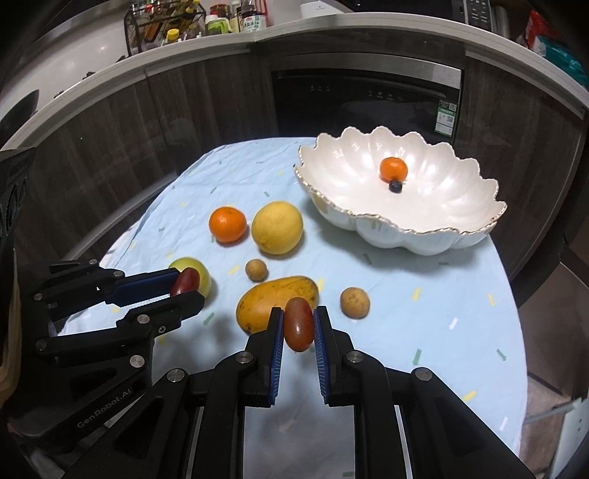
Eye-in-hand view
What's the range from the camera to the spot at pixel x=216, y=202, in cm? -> about 33.6 cm
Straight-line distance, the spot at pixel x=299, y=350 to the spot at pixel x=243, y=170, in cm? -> about 37.1 cm
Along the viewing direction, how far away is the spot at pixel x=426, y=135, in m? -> about 0.435 m
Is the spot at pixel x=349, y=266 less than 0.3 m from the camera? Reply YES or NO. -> YES
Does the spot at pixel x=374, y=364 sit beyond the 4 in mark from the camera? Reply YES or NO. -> NO
